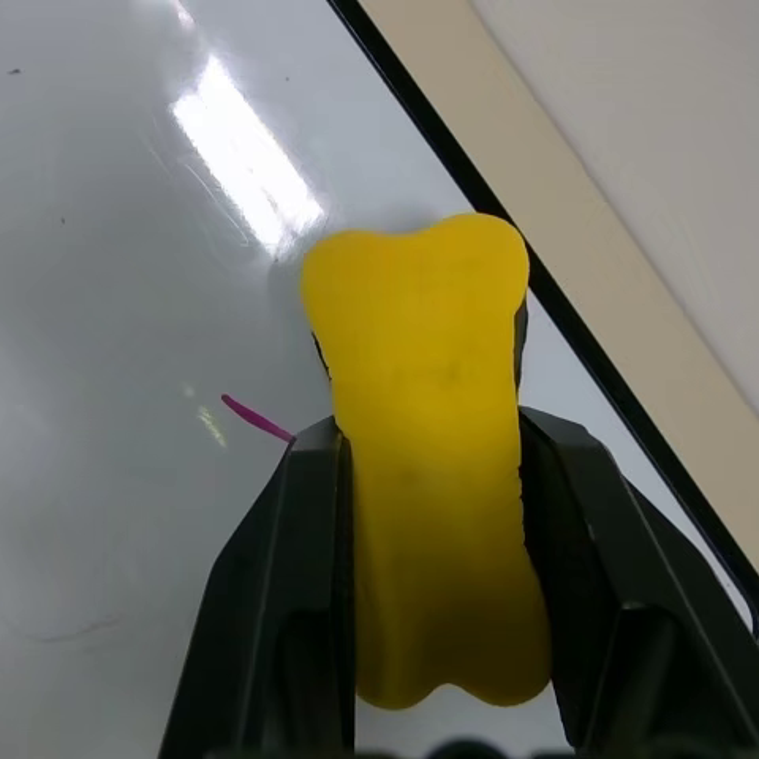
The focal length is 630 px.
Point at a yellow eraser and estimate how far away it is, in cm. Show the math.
Position in the image: (419, 315)
Edge pixels: (412, 233), (436, 686)
Span in the image = √((436 − 412)² + (686 − 233)²) = 454 px
True span ≈ 6.3 cm
Distance from the camera = focal length × true span / span in the image = 630 × 6.3 / 454 = 8.7 cm
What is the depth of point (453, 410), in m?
0.09
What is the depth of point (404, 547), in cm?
8.1
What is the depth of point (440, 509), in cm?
8.2
